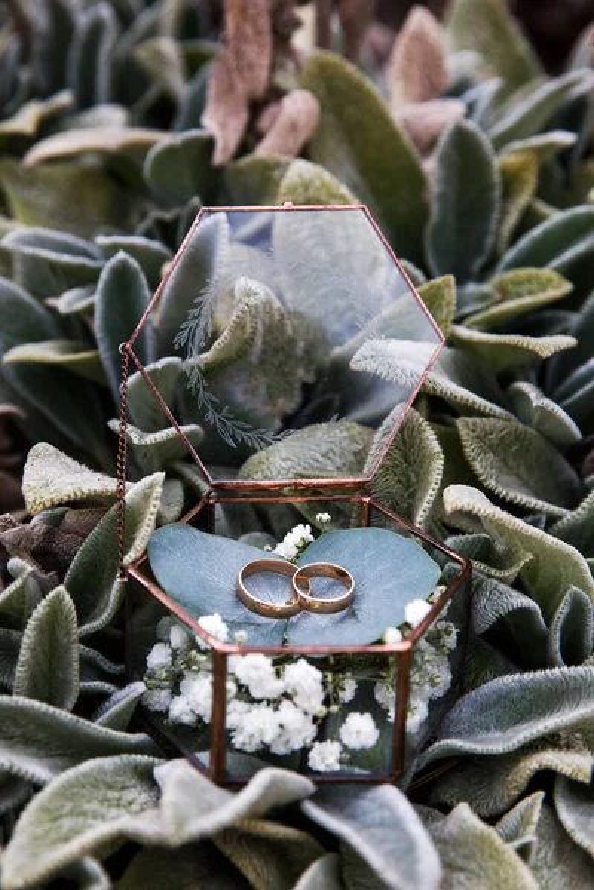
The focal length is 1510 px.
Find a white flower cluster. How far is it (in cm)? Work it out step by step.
Pixel: (256, 699)
Edge pixels: (149, 660), (374, 740)
Size in pixels = √((374 − 149)² + (740 − 660)²) = 239 px
True size ≈ 6.6 cm
Distance = focal length × true size ÷ size in pixels = 1510 × 6.6 ÷ 239 = 41.7 cm
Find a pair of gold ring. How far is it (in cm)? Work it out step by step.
Pixel: (297, 588)
Edge pixels: (238, 588), (354, 589)
Size in pixels = √((354 − 238)² + (589 − 588)²) = 116 px
True size ≈ 3.4 cm
Distance = focal length × true size ÷ size in pixels = 1510 × 3.4 ÷ 116 = 44.3 cm
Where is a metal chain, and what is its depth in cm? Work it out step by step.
Pixel: (123, 462)
Edge pixels: (121, 580), (123, 343)
Size in pixels = √((123 − 121)² + (580 − 343)²) = 237 px
True size ≈ 7.3 cm
Distance = focal length × true size ÷ size in pixels = 1510 × 7.3 ÷ 237 = 46.5 cm
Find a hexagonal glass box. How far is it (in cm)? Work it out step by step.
Pixel: (268, 472)
Edge pixels: (272, 209), (303, 770)
Size in pixels = √((303 − 272)² + (770 − 209)²) = 562 px
True size ≈ 18.2 cm
Distance = focal length × true size ÷ size in pixels = 1510 × 18.2 ÷ 562 = 48.9 cm
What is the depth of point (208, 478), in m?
0.493
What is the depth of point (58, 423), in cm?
56.5
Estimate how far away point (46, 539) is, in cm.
48.6
